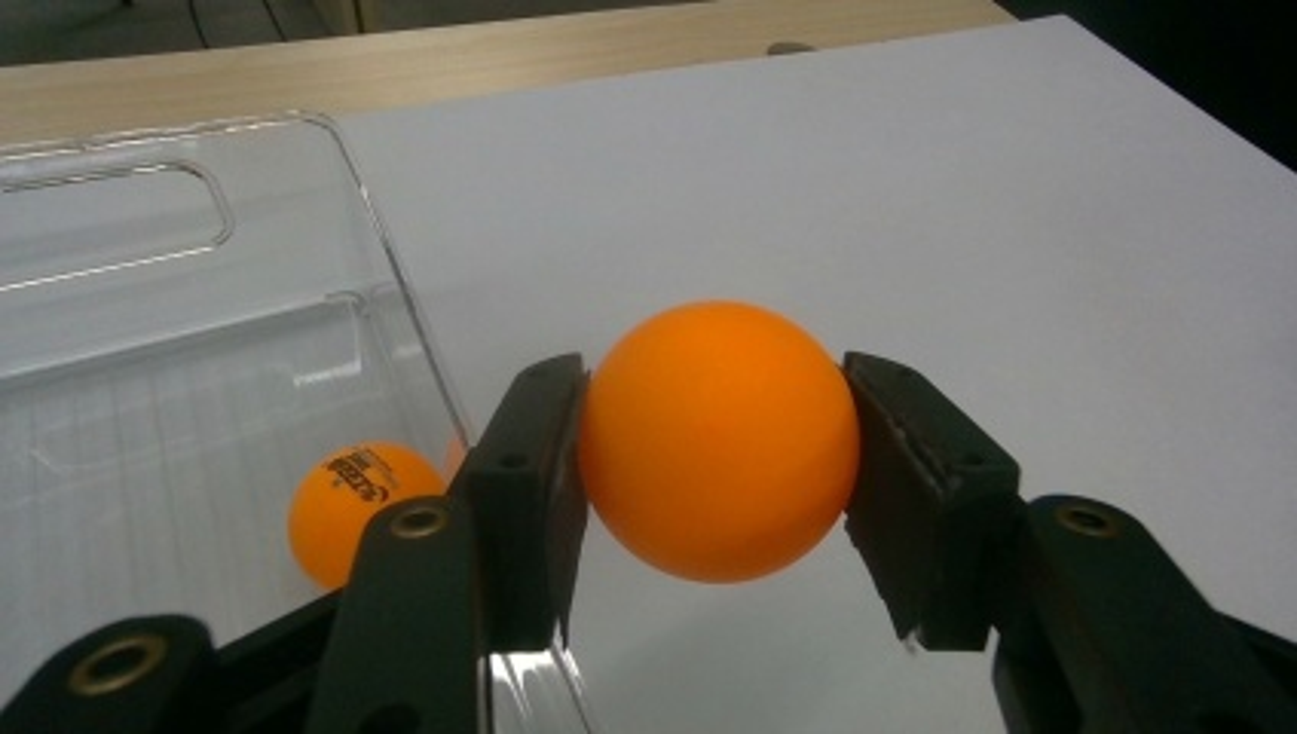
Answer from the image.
required jaw opening for the orange ball at (717, 444)	3.5cm.
